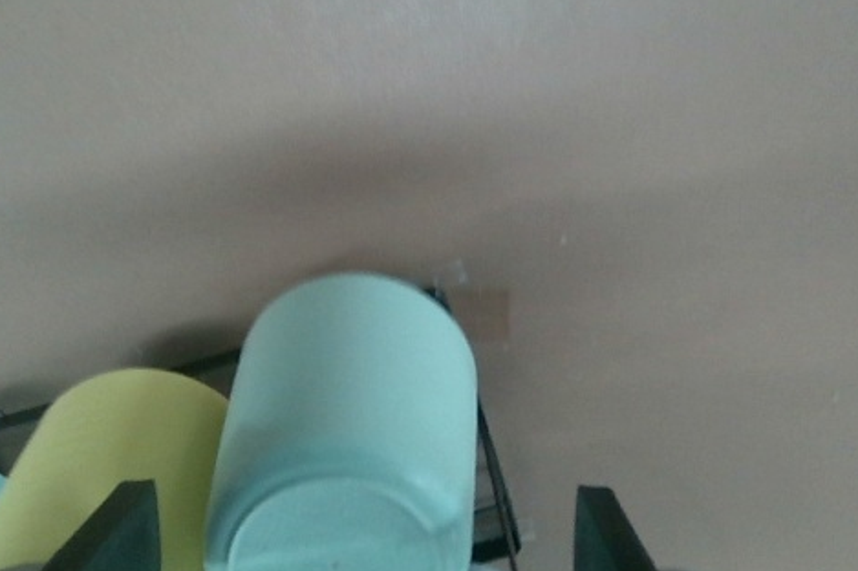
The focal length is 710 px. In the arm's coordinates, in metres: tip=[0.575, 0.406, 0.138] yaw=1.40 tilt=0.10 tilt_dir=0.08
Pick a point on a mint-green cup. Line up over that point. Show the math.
Mint-green cup: pixel (346, 487)
Going straight down, the gripper lands at: (373, 502)
Gap right in the image ≈ -0.005 m
Gap up in the image ≈ 0.009 m
Image right, in the arm's axes = (cos(yaw), sin(yaw)) = (cos(1.40), sin(1.40)) = (0.170, 0.985)
Image up, in the arm's axes = (-sin(yaw), cos(yaw)) = (-0.985, 0.170)
Move = gap right * image right + gap up * image up = -0.005 * (0.170, 0.985) + 0.009 * (-0.985, 0.170) = (-0.010, -0.003) m
New position = tip + move = (0.575, 0.406) + (-0.010, -0.003) = (0.565, 0.403) m
Length of the move = sqrt((-0.010)^2 + (-0.003)^2) = 0.010 m
Lined up already (within 0.02 m)? 0.010 < 0.02, so yes
